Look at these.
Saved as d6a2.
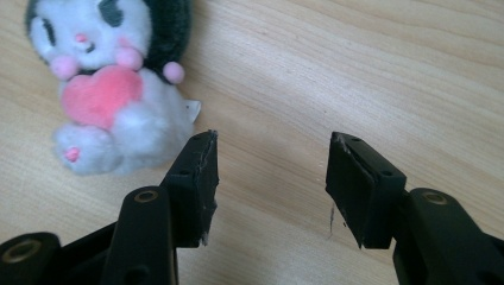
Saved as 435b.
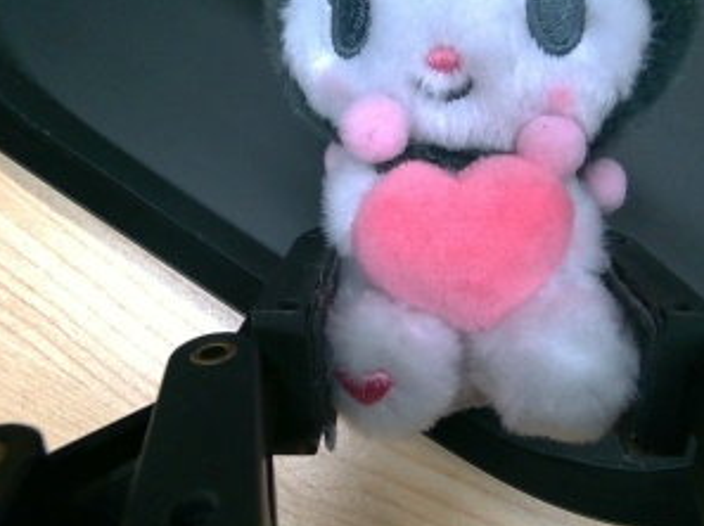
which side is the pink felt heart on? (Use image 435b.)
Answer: right
